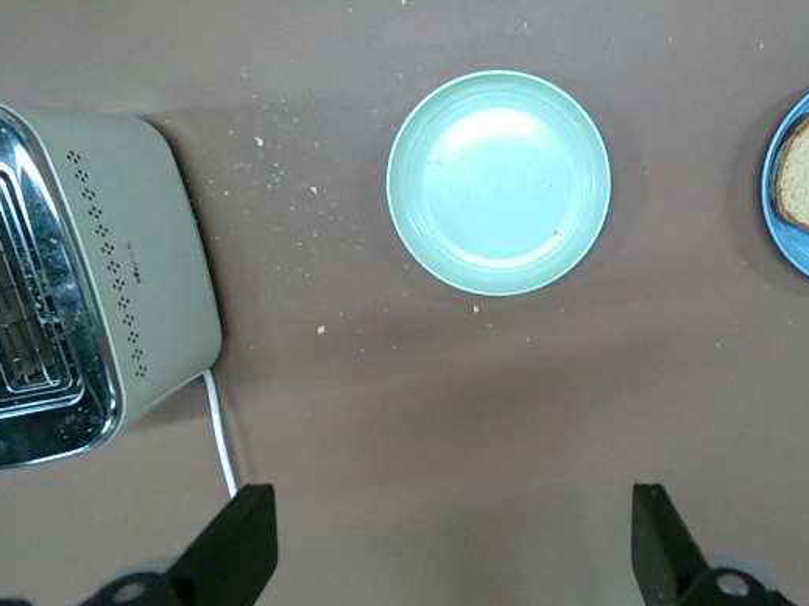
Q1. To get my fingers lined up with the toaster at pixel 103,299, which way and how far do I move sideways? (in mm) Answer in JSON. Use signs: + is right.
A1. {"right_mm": -256}

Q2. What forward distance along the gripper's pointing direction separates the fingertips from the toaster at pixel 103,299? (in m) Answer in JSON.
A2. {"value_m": 0.245}

